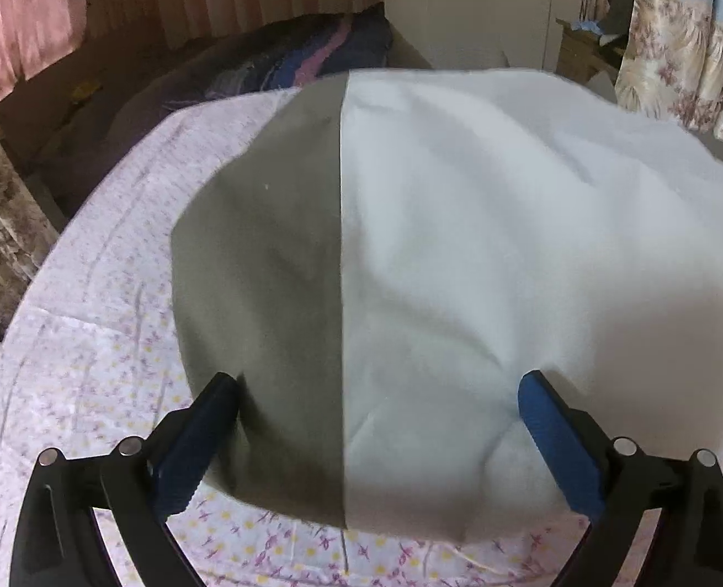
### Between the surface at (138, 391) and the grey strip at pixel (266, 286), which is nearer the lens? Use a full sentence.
Of the two, the grey strip at pixel (266, 286) and the surface at (138, 391), the one nearest the camera is the grey strip at pixel (266, 286).

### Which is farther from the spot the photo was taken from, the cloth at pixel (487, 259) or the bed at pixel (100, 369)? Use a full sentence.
In terms of distance to the camera, between the cloth at pixel (487, 259) and the bed at pixel (100, 369) the larger belongs to the bed.

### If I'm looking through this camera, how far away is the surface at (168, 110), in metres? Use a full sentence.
Relative to the camera, the surface at (168, 110) sits at a depth of 1.09 m.

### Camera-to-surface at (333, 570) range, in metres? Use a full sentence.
In this image, the depth of the surface at (333, 570) is roughly 0.10 m.

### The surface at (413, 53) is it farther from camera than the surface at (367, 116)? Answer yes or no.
Yes.

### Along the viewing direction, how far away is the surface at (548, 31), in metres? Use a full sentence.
From the viewpoint of this photo, the surface at (548, 31) is 1.60 m away.

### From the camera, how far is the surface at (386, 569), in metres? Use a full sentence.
From the lens, the surface at (386, 569) is about 0.10 m away.

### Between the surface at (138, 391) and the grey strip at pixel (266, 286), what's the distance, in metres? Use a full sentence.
The surface at (138, 391) and the grey strip at pixel (266, 286) are 0.11 m apart.

